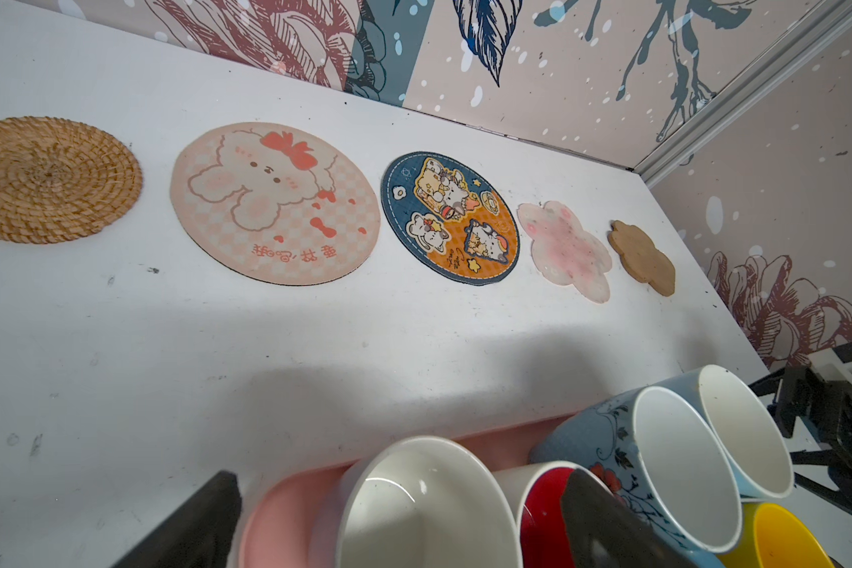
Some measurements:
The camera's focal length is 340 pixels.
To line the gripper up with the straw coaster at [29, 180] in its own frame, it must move 1.9 inches up.
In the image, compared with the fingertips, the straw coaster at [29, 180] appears higher.
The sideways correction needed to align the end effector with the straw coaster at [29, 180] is 9.9 inches left.
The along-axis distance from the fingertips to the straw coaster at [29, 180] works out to 6.8 inches.
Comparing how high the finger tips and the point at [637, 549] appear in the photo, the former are higher.
